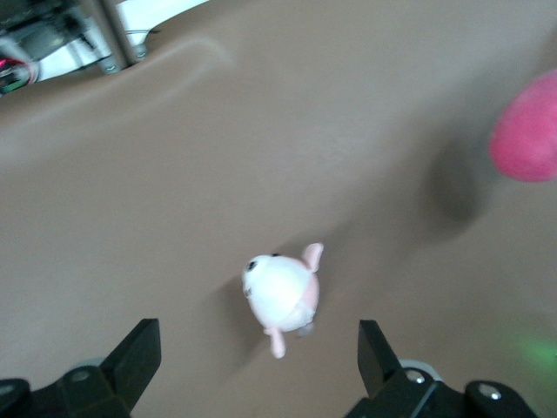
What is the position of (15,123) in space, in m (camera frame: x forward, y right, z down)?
(0.569, -0.453, -0.152)

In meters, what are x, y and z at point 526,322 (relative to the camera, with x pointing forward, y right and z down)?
(0.684, 0.503, 0.225)

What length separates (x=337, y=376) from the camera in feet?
1.970

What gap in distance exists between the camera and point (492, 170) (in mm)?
727

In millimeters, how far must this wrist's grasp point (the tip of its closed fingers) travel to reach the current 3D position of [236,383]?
468

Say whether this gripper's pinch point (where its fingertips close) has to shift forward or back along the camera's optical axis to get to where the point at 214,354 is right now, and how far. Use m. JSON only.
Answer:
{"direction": "forward", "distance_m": 0.405}

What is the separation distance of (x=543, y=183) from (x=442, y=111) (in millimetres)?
281

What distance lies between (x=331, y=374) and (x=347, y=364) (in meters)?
0.035

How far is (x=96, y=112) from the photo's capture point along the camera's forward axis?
0.597m

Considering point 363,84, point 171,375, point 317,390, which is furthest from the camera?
point 363,84

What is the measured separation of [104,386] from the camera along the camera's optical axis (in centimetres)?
9.9

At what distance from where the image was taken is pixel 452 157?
71.5cm

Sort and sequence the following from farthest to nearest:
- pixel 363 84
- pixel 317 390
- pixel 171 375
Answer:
pixel 363 84, pixel 317 390, pixel 171 375

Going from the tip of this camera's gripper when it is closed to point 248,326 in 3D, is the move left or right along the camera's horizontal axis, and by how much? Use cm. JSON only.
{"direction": "left", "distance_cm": 4.7}

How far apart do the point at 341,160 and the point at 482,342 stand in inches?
17.89

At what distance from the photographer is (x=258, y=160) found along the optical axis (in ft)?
2.094

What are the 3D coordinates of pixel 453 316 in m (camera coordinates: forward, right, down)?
(0.658, 0.339, 0.204)

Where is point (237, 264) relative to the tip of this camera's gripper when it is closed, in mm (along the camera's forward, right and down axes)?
(436, -68, 29)

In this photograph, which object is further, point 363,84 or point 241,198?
point 363,84

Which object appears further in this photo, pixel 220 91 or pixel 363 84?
pixel 363 84

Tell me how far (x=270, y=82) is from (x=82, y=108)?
348 millimetres

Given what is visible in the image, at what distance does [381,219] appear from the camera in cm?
66.3

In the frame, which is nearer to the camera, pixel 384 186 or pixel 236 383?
pixel 236 383

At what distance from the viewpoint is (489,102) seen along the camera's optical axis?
2.479 feet

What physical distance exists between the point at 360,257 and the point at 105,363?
569 millimetres

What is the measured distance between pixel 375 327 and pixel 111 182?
56.5 cm

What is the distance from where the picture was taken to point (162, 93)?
625mm
